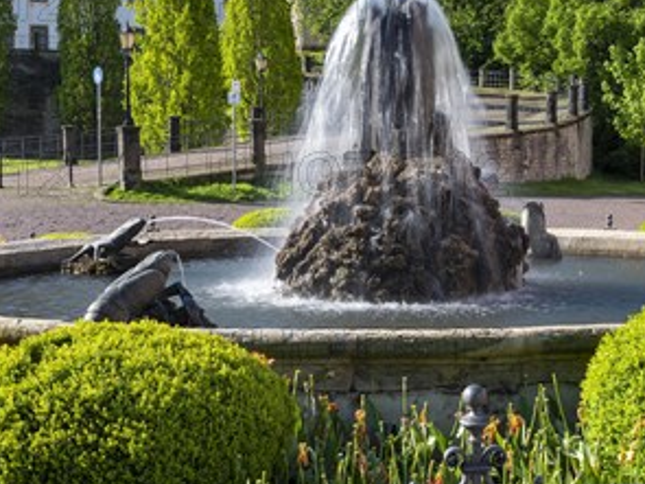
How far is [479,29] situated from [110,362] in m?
60.7

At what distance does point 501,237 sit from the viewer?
37.1ft

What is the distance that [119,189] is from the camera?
3784 centimetres

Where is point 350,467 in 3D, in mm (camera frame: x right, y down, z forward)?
(128, 1018, 6148)

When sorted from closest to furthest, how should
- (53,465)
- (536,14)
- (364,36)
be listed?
(53,465) < (364,36) < (536,14)

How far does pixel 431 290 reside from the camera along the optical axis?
10725 mm

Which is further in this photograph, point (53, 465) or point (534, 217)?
point (534, 217)

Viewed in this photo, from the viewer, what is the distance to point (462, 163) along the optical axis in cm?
1141

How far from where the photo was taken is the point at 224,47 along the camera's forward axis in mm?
54229

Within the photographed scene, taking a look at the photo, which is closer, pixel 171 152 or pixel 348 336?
pixel 348 336

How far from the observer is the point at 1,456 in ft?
16.7

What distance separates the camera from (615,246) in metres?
14.4

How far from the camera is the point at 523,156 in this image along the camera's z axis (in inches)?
1921

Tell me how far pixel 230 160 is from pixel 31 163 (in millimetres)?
11372

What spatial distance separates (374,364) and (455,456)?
2307mm

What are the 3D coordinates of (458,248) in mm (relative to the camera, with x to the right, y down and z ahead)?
(1085, 52, 10884)

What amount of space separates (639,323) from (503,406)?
1.15m

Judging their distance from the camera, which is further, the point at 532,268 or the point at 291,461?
the point at 532,268

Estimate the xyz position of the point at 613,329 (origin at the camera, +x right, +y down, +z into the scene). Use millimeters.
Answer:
(1487, 446, 6889)

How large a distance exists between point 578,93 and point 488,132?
20.4 ft

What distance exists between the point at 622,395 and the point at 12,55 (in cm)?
6641

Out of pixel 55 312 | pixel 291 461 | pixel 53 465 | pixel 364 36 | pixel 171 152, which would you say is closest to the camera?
pixel 53 465

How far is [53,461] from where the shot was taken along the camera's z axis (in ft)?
16.8
